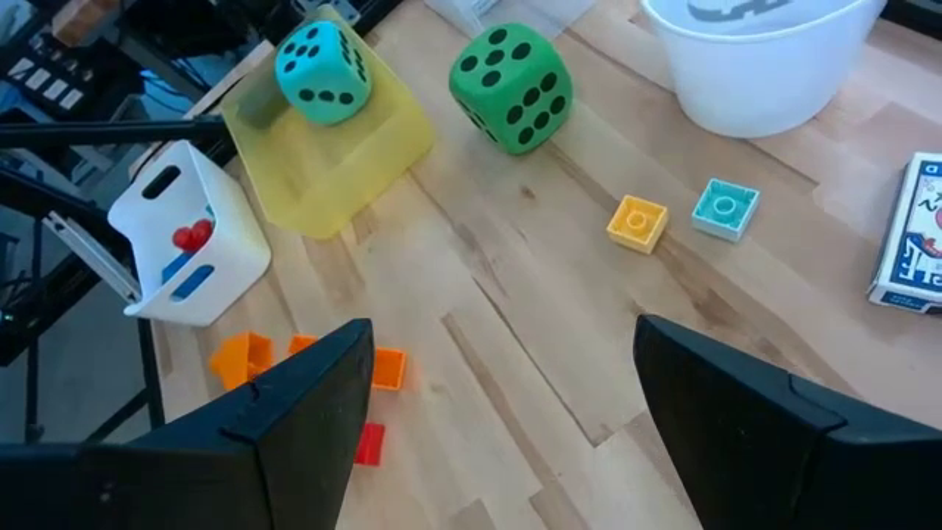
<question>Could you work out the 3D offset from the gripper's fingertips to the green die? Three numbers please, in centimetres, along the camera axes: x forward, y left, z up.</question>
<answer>26.6, -2.1, 16.1</answer>
